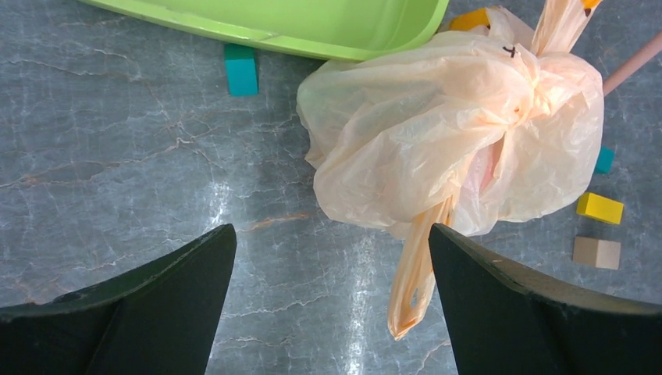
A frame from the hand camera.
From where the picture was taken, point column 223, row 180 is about 31.4 cm away.
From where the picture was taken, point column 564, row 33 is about 23.0 cm away.
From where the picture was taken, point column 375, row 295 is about 34.2 cm away.
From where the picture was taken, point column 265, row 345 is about 32.1 cm away.
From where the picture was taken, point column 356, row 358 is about 33.9 cm away.
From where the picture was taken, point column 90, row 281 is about 29.2 cm away.
